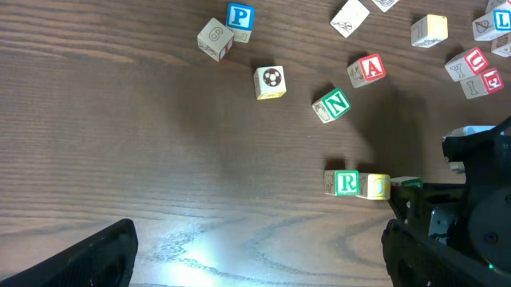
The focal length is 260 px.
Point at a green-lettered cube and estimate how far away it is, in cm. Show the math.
Pixel: (330, 107)
Opposite edges: (317, 116), (345, 97)
Apparent size = sqrt((345 - 317)^2 + (116 - 97)^2) = 34 px
Actual size: about 4.0 cm
Distance = focal length * actual size / apparent size = 260 * 4.0 / 34 = 30.6 cm
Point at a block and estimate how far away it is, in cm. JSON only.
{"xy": [429, 30], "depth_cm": 33.5}
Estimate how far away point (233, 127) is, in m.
0.31
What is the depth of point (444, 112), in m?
0.37
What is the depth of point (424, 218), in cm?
23.2
